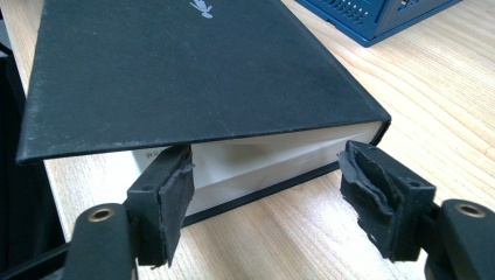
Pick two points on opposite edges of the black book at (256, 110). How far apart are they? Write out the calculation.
Physical span ≈ 13.7 cm
Edges: (26, 110), (383, 110)
Apparent span = 383 − 26 = 357 px
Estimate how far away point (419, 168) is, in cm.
15.8
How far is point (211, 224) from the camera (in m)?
0.135
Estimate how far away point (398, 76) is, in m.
0.205
